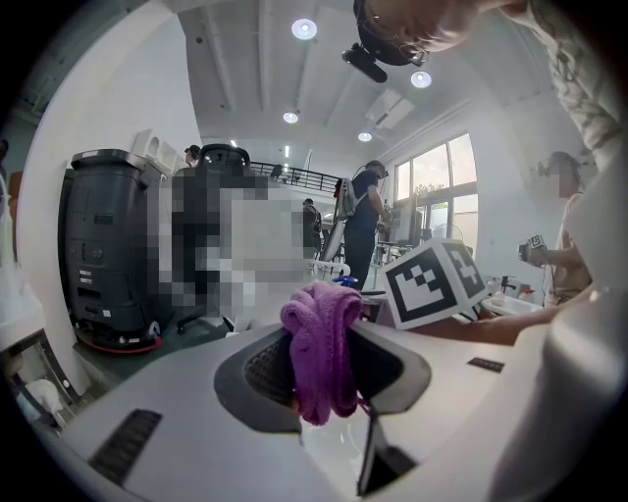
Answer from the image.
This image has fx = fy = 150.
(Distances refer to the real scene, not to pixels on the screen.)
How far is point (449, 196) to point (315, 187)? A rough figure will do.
As the crow flies, point (449, 196) to point (315, 187) is 4.8 meters.

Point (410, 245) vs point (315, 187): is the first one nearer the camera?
yes

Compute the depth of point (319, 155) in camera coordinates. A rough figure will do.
Point (319, 155) lies at roughly 5.8 meters from the camera.

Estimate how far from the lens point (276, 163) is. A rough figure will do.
Point (276, 163) has a depth from the camera of 5.9 meters.

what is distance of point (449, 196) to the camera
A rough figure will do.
In this image, the depth of point (449, 196) is roughly 3.2 meters.

